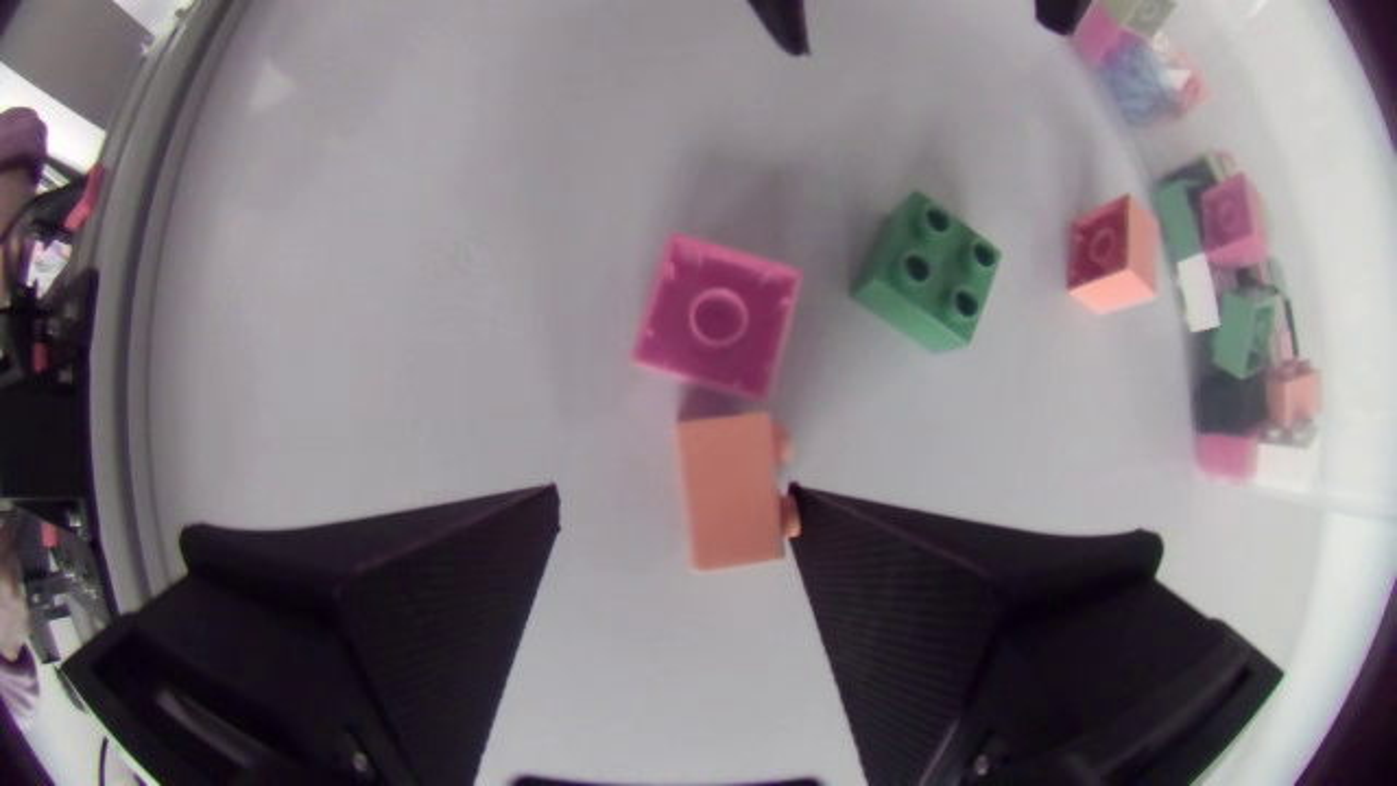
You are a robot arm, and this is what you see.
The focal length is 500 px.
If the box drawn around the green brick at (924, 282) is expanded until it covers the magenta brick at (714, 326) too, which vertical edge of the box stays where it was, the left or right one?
right
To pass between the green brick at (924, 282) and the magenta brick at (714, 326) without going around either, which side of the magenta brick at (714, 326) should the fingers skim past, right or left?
right
